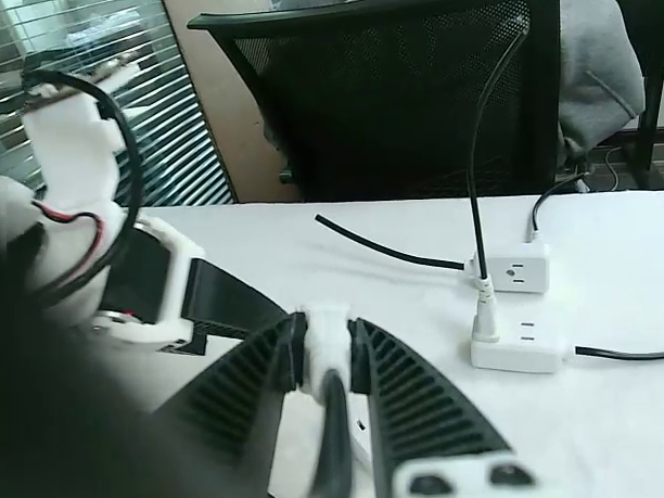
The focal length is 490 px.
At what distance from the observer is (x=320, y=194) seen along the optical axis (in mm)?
882

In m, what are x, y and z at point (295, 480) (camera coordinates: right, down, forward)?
(-0.018, 0.117, 0.249)

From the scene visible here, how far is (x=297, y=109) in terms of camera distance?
29.35 inches

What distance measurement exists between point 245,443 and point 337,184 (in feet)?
2.500

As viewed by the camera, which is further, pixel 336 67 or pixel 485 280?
pixel 336 67

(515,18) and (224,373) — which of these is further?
(515,18)

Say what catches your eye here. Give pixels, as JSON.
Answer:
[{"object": "black mesh chair", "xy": [401, 89]}]

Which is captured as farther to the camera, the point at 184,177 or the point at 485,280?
the point at 184,177

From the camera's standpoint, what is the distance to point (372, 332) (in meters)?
0.120

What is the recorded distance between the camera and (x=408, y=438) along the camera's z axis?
8.5 cm

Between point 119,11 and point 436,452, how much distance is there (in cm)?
114.2

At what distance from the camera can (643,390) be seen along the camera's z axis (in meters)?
0.249

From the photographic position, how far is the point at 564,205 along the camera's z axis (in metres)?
0.411

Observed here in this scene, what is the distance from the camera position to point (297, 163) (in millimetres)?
873

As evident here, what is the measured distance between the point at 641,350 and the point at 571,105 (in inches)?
18.49

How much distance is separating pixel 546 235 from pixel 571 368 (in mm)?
138

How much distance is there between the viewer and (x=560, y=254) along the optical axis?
357mm

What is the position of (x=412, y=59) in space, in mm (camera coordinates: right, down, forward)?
(101, -237, 611)
